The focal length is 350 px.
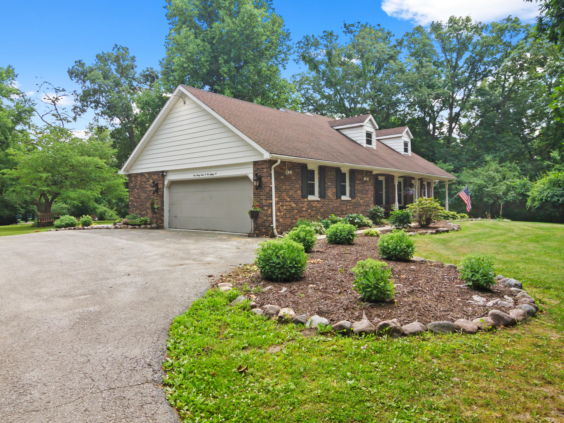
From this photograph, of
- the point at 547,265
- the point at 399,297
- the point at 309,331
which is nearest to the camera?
the point at 309,331

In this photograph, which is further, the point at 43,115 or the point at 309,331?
the point at 43,115

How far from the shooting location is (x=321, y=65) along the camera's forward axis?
34.1m

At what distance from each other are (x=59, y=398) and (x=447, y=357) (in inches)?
132

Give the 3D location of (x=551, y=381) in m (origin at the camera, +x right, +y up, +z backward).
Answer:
(2.23, -1.41, -2.95)

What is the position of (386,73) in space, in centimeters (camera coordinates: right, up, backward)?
(965, 1278, -3253)

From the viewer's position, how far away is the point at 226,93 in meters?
25.5

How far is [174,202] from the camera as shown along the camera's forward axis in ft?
53.8

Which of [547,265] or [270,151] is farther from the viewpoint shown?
[270,151]

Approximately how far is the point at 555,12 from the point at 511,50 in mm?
30394

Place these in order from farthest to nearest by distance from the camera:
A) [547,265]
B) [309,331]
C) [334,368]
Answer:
[547,265] > [309,331] > [334,368]

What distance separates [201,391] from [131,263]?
5.52 metres

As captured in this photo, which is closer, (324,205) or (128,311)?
(128,311)

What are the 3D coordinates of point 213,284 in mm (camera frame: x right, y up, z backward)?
(-1163, -1243, -5865)

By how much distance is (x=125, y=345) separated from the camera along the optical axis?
140 inches

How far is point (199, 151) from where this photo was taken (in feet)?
47.4

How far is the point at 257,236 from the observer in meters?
12.5

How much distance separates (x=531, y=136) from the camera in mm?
32230

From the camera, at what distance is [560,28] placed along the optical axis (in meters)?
6.88

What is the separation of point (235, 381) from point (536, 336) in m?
3.28

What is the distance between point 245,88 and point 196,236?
1750cm

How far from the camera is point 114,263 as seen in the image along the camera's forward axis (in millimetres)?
7619

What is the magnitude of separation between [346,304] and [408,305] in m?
0.79
